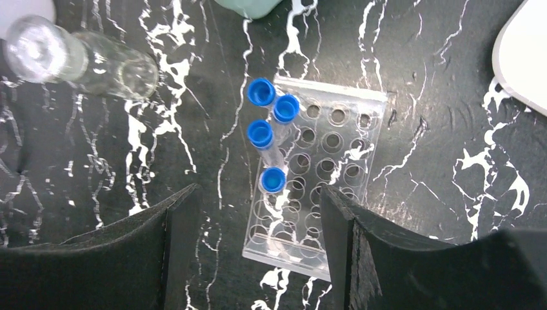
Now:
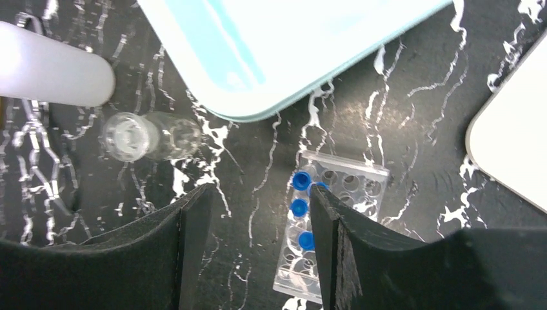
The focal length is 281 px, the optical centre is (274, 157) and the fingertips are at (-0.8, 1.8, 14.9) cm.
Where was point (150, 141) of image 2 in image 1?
[69, 59]
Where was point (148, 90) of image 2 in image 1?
[95, 21]
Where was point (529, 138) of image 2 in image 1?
out of view
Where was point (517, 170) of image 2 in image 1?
out of view
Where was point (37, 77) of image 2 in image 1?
out of view
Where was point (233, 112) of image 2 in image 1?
out of view
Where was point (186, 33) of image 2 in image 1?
out of view
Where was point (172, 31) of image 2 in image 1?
out of view
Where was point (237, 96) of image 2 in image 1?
out of view
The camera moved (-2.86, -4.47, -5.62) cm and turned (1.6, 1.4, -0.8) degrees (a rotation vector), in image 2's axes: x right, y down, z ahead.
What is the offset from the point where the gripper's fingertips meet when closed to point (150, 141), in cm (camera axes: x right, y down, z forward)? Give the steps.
Match in image 1: (69, 59)
Lens distortion: small
With the camera's turn undone = (69, 59) rotated by (-1.6, -1.4, 0.8) degrees = (62, 63)
Parallax in x = 62 - 150 = -88 px
Pixels from centre = 62 - 274 = -212 px
Depth = (focal length × move right - pixels from centre × move ahead) / parallax = (281 × (-2.86) - (-212) × (-5.62)) / (-88) = (-803.66 - 1191.44) / (-88) = -1995.1 / (-88) = 22.7 cm
Right of the camera = (x - centre x) × depth / focal length = (150 - 274) × 22.7 / 281 = -10.0 cm
Down from the camera = (y - centre y) × depth / focal length = (141 - 157) × 22.7 / 281 = -1.3 cm
From the fingertips = (right, down, depth) - fingertips = (-10.0, -1.3, 22.7) - (-0.8, 1.8, 14.9) = (-9.2, -3.1, 7.8) cm
Would closing now pinch that exact spot? no
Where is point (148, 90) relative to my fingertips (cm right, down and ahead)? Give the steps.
Match in image 1: (95, 21)
Lens distortion: small
With the camera's turn undone = (95, 21) rotated by (-1.6, -1.4, 0.8) degrees = (90, 26)
Parallax in y = 26 - 90 = -64 px
Pixels from centre = 26 - 157 = -131 px
Depth = (focal length × move down - pixels from centre × move ahead) / parallax = (281 × (-4.47) - (-131) × (-5.62)) / (-64) = (-1256.07 - 736.22) / (-64) = -1992.29 / (-64) = 31.1 cm
Right of the camera = (x - centre x) × depth / focal length = (148 - 274) × 31.1 / 281 = -13.9 cm
Down from the camera = (y - centre y) × depth / focal length = (90 - 157) × 31.1 / 281 = -7.4 cm
From the fingertips = (right, down, depth) - fingertips = (-13.9, -7.4, 31.1) - (-0.8, 1.8, 14.9) = (-13.1, -9.2, 16.2) cm
Would closing now pinch that exact spot? no
